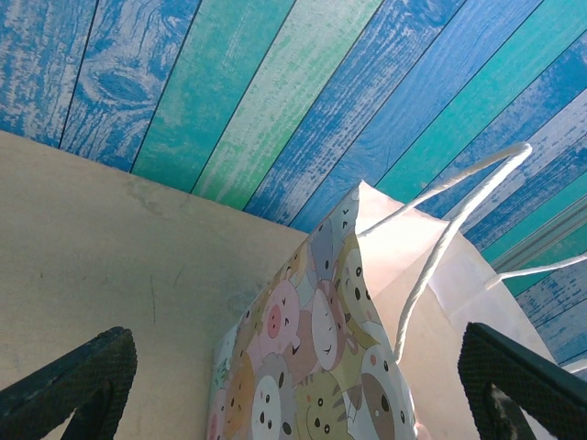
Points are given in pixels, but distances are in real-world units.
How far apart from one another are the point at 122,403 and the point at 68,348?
29.3 centimetres

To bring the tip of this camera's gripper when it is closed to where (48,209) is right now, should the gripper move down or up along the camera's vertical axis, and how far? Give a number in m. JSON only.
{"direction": "up", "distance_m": 0.046}

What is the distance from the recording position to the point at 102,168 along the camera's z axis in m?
0.495

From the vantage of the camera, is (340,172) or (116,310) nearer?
(116,310)

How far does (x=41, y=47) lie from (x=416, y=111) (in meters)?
0.507

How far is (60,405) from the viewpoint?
0.219 ft

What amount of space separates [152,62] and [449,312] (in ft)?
1.428

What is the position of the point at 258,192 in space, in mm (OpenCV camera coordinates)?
(-63, -48, 611)

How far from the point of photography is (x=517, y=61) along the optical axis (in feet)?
1.729

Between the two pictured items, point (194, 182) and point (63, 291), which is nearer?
point (63, 291)

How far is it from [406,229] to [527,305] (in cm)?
70.9

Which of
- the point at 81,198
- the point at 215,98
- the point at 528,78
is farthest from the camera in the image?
the point at 528,78

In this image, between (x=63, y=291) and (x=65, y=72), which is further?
(x=65, y=72)

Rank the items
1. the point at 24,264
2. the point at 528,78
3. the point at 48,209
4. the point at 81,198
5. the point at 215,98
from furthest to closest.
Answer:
the point at 528,78 → the point at 215,98 → the point at 81,198 → the point at 48,209 → the point at 24,264

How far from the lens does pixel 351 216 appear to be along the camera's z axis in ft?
0.725

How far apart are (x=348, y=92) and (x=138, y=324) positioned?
0.408 meters

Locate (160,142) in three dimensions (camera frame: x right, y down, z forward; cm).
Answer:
(-19.4, -11.3, 51.7)

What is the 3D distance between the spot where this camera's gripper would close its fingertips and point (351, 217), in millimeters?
133

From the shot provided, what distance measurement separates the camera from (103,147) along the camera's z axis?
50.4cm

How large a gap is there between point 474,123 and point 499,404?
60.4 cm

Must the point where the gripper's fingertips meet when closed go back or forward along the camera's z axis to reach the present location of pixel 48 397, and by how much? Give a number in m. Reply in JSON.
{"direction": "back", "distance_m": 0.032}

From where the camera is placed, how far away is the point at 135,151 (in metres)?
0.519

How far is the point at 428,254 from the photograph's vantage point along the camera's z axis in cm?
31.6

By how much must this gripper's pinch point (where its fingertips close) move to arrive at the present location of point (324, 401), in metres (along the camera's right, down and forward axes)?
(0.016, 0.069, 0.104)

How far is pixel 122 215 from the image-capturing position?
460 millimetres

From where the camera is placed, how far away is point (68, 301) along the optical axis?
351mm

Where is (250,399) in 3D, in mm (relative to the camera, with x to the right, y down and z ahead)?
(-33, 135, 270)
